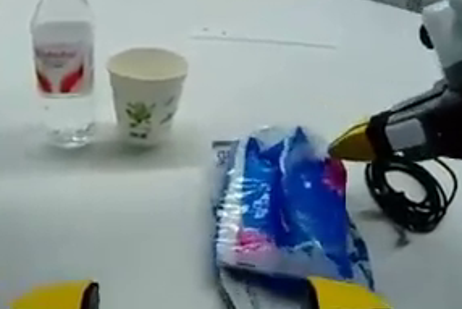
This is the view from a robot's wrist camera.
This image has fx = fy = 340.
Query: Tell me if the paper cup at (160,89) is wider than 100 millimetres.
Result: nope
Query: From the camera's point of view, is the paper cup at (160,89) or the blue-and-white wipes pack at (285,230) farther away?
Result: the paper cup
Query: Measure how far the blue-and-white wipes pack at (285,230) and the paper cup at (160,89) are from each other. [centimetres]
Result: 15.4 centimetres
